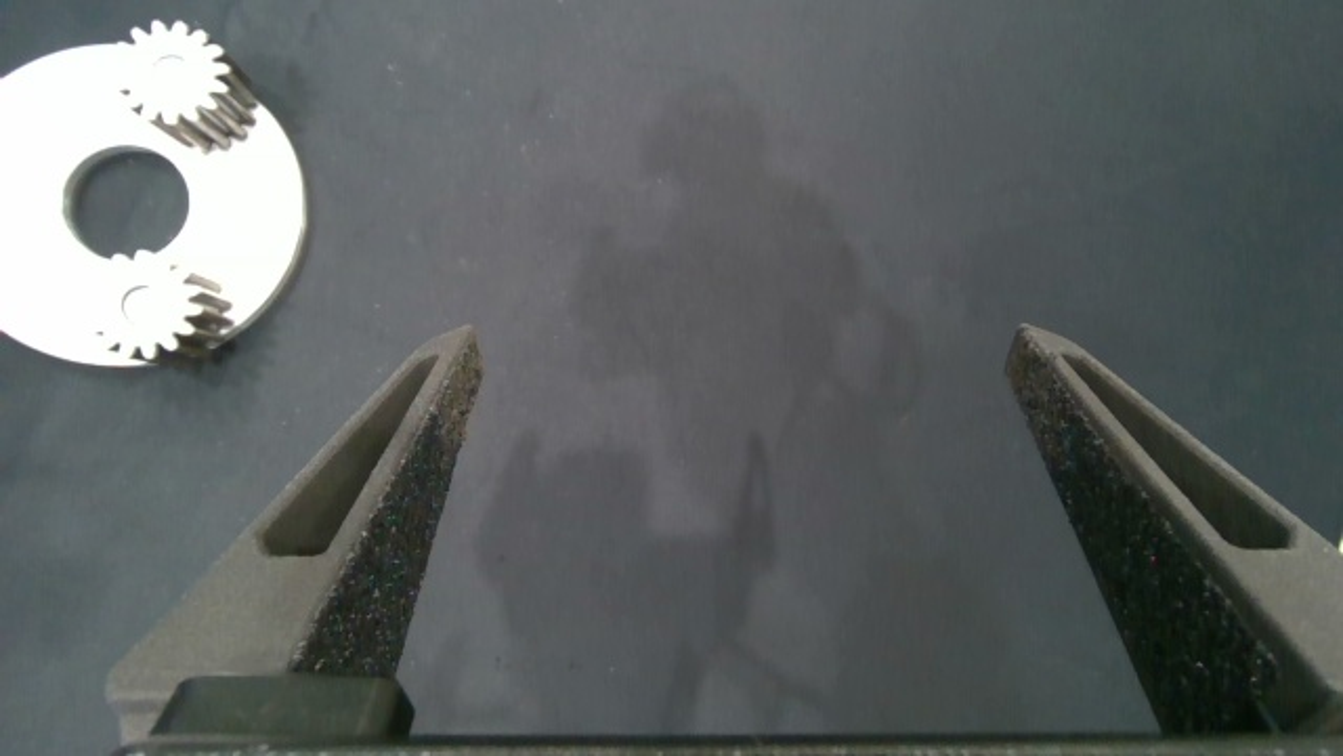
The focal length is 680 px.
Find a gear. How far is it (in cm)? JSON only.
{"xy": [189, 93], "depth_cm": 27.5}
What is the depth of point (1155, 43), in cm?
37.4
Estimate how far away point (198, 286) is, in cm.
28.4
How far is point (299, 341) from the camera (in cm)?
29.8
